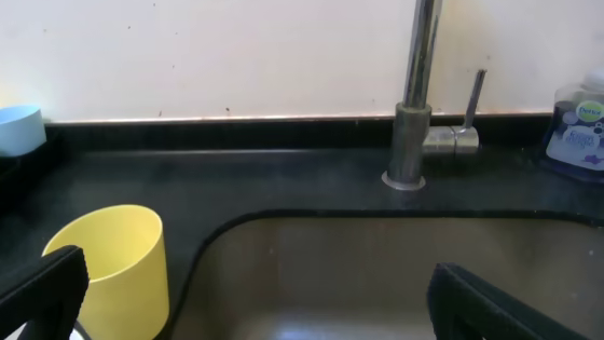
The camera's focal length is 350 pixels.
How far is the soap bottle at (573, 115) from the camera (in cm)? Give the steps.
Actual size ≈ 11.2 cm
Edge pixels: (573, 84), (573, 172)
Apparent size = 172 - 84 = 88 px
Distance = focal length · actual size / apparent size = 350 · 11.2 / 88 = 44.5 cm
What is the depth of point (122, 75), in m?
0.514
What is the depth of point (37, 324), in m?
0.079
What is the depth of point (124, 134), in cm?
52.5
